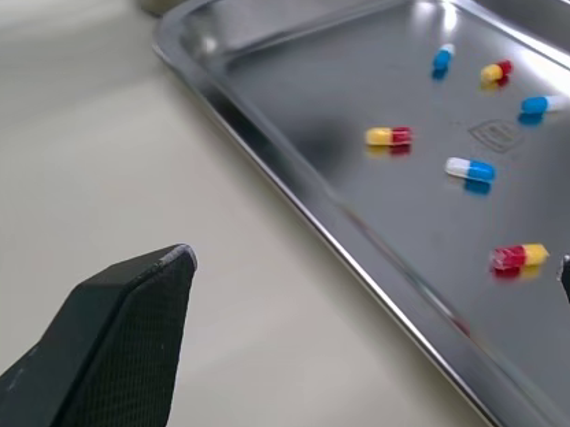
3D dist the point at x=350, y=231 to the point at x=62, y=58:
21.6 centimeters
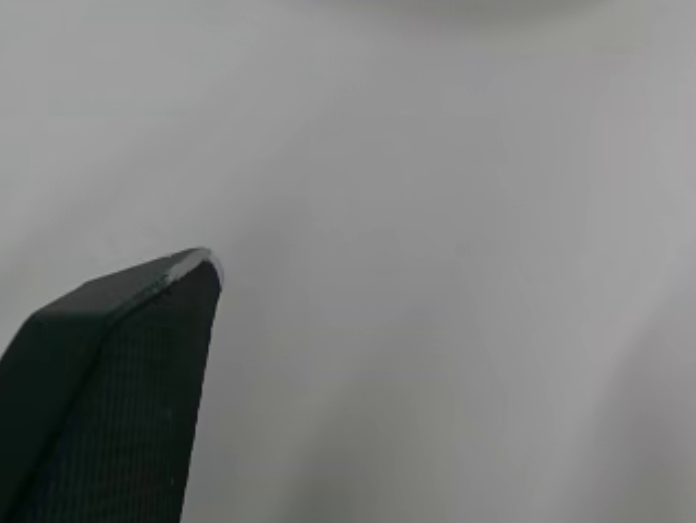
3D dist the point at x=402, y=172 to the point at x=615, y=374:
4.9 centimeters
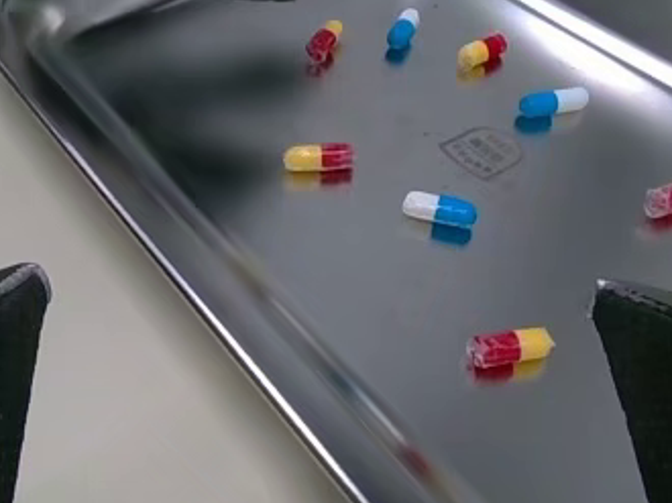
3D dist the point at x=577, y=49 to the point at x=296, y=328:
15.5 centimeters
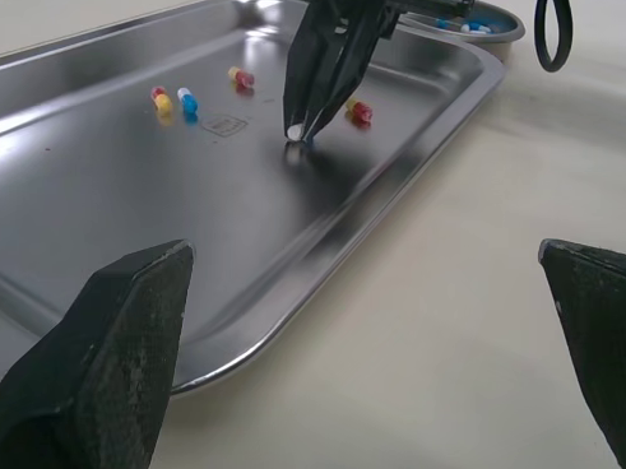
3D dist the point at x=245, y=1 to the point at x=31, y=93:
17.1 centimeters
